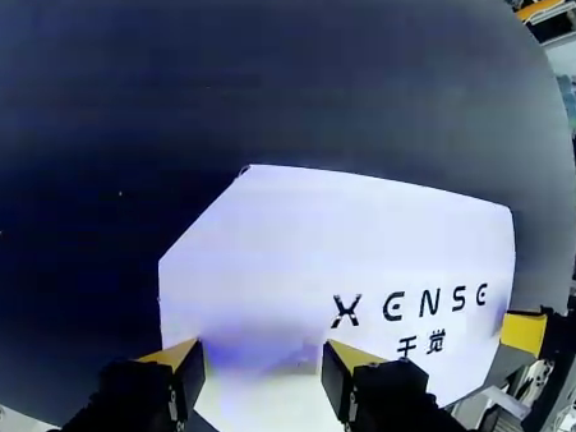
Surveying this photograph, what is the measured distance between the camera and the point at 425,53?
18.4cm

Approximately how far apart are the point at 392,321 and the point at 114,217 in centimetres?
16.7

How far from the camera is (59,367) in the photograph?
10.8 cm

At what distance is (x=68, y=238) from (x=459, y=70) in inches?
13.39

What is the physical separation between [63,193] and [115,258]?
5.3 cm

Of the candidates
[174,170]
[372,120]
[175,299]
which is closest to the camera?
[175,299]

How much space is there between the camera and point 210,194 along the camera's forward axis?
139 millimetres

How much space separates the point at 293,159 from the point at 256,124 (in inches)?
1.13

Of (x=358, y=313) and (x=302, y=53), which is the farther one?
(x=302, y=53)

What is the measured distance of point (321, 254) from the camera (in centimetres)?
13.0

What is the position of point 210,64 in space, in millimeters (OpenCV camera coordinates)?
(-44, -93, 140)

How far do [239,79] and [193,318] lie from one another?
5.26 inches

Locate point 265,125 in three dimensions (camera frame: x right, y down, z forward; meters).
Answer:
(-0.012, -0.051, 0.147)

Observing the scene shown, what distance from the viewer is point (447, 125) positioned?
7.27 inches

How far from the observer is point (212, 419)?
110 millimetres

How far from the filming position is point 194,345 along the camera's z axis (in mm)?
102

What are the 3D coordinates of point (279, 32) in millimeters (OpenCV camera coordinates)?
(-3, -123, 151)

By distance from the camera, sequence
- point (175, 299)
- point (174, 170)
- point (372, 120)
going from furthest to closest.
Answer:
1. point (372, 120)
2. point (174, 170)
3. point (175, 299)

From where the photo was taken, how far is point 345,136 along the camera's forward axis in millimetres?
160

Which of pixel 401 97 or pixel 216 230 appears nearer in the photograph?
pixel 216 230

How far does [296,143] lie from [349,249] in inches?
2.60

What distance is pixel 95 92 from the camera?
12.1cm
